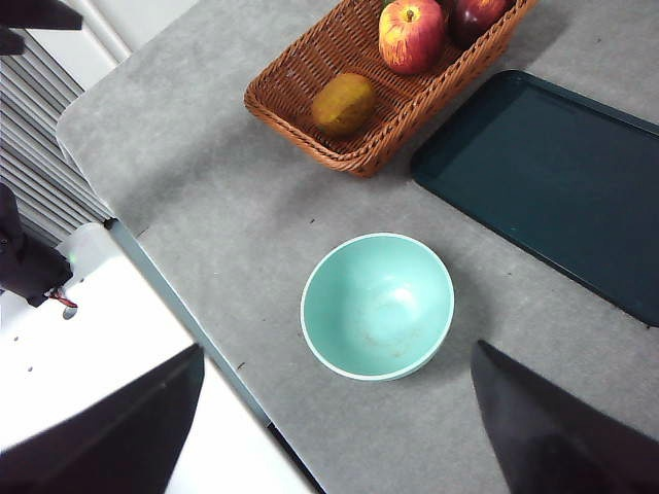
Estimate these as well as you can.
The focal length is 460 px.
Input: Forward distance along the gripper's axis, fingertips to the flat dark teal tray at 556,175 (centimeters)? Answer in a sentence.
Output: The along-axis distance from the fingertips to the flat dark teal tray at 556,175 works out to 30.7 centimeters.
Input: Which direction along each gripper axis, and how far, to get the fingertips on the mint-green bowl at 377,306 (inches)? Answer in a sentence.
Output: Using the gripper's own axes, the move from the fingertips to the mint-green bowl at 377,306 is 1.4 inches right, 5.0 inches down and 10.2 inches forward.
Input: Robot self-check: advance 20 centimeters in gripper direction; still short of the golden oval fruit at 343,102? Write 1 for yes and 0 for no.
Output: 1
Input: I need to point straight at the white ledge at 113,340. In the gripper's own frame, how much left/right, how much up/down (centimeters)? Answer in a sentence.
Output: The alignment correction needed for the white ledge at 113,340 in the gripper's frame is 22.9 centimeters left and 19.1 centimeters down.
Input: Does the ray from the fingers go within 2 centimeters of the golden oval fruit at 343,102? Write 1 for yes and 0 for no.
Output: 0
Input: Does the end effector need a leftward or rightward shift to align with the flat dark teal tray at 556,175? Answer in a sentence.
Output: The lateral correction needed for the flat dark teal tray at 556,175 is to the right.
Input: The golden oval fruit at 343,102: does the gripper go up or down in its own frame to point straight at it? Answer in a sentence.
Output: In gripper coordinates, the vertical direction toward the golden oval fruit at 343,102 is up.
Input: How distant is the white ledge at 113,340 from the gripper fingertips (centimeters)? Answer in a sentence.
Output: Distance from the claw tips to the white ledge at 113,340 is estimated at 42.8 centimeters.
